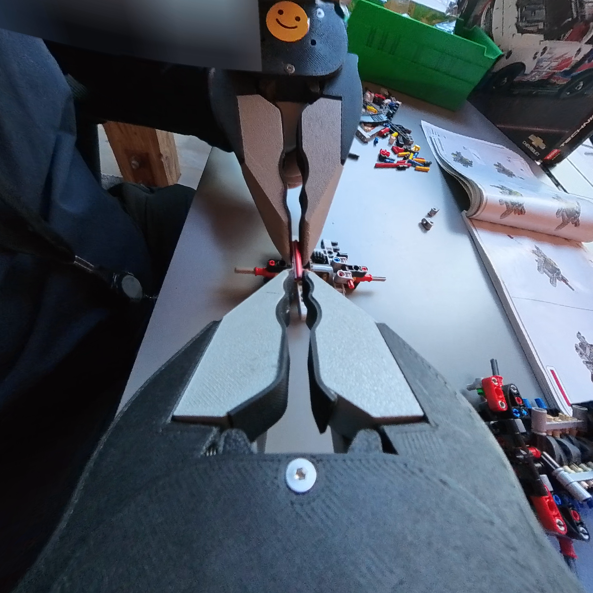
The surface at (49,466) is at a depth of 20.1 centimeters.
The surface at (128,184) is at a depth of 40.4 centimeters.
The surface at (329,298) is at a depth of 10.9 centimeters.
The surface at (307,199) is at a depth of 15.2 centimeters.
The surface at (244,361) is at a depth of 8.0 centimeters.
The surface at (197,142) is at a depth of 148.8 centimeters.
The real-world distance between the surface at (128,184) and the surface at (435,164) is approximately 48.2 centimeters.
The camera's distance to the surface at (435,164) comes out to 40.8 centimeters.
